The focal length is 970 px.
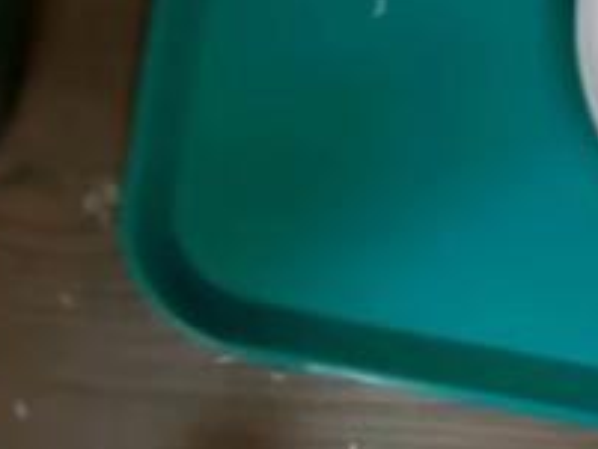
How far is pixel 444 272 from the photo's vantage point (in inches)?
13.35

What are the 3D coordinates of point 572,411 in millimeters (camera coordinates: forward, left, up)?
(341, -97, -66)

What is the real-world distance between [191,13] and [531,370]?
171 millimetres

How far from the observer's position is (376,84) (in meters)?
0.317

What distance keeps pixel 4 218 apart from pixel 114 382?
7.0 cm

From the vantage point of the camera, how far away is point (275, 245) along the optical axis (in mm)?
342

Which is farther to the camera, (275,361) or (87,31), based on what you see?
(275,361)

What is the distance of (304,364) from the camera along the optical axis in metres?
0.345

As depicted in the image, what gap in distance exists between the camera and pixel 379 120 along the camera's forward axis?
0.322m

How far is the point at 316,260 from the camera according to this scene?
1.123ft

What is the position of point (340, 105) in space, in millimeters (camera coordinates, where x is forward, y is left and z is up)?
(321, -14, 40)

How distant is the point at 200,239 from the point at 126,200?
0.099 ft

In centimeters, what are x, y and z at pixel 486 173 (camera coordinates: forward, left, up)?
(32.5, -6.4, 1.7)

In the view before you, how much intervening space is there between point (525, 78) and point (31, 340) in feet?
0.644

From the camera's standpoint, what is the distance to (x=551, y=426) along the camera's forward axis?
0.360m

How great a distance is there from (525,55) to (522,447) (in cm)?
14.9

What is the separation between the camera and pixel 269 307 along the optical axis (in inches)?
13.75

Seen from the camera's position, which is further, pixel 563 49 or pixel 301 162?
pixel 301 162

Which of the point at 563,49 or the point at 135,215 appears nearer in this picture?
the point at 563,49

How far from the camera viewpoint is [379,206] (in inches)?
13.10

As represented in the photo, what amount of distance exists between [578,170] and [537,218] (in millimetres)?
22
